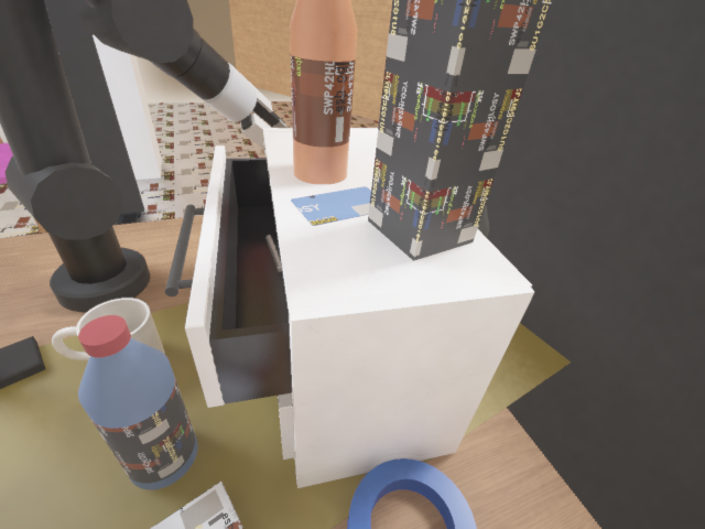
Ranking the card at [334, 205] and the bottle at [136, 405] by depth, the farther comes out as the card.
The estimated depth of the spot at [320, 427] from the camera is 12in.
Taking depth into account, the spot at [136, 484] and the bottle at [136, 405] are 5in apart.
The z-distance from the camera to the spot at [136, 484] is 14in.
Along the camera's viewing axis, the spot at [76, 375] is 17in out.
